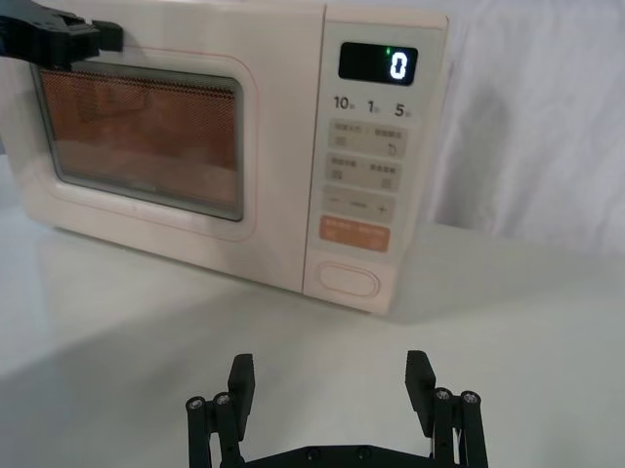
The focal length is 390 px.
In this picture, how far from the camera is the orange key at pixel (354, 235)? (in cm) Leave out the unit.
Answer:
32
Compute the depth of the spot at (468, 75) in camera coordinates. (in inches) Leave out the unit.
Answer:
22
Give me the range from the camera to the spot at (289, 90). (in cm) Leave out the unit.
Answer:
29
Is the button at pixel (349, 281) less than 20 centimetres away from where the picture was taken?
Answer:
No.
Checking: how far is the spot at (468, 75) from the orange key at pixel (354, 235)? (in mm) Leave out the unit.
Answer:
376
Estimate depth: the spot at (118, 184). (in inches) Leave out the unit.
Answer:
15
